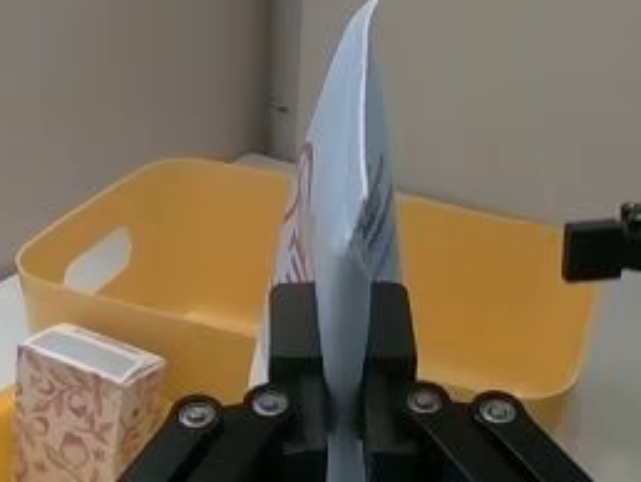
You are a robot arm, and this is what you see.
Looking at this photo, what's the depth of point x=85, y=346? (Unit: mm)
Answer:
I'd estimate 452 millimetres.
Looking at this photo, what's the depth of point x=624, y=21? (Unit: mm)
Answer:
I'd estimate 769 millimetres.
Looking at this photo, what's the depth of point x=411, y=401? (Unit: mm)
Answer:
I'd estimate 159 millimetres.
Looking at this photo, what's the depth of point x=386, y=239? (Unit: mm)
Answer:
I'd estimate 176 millimetres.
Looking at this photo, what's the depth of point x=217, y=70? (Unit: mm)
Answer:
I'd estimate 893 millimetres.
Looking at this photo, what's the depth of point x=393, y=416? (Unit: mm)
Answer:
I'd estimate 160 millimetres.
